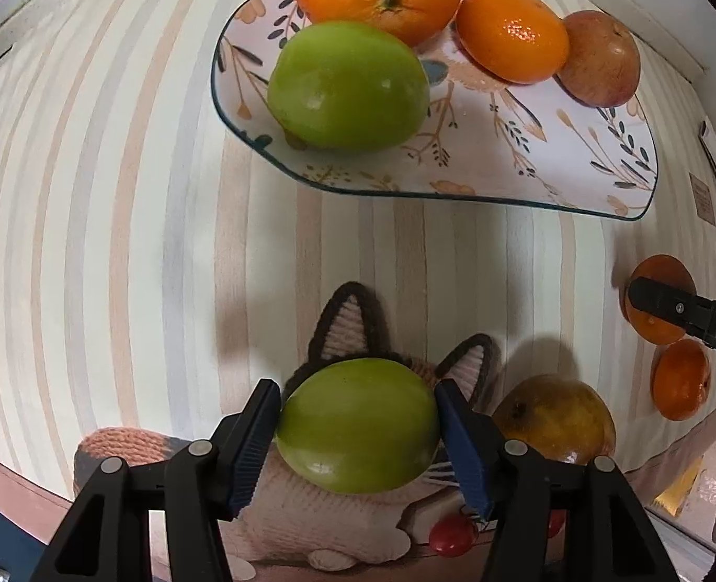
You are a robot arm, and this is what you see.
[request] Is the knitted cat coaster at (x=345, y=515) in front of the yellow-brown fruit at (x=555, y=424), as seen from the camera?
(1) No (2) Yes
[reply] 1
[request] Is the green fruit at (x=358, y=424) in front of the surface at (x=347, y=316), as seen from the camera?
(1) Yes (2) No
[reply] 1
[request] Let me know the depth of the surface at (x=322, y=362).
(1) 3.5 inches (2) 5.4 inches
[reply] 2
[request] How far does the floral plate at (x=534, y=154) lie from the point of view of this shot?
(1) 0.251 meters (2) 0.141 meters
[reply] 2
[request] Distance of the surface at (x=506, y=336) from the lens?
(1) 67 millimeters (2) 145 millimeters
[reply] 2
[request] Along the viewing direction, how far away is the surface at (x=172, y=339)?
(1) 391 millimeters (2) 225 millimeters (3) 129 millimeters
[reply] 3
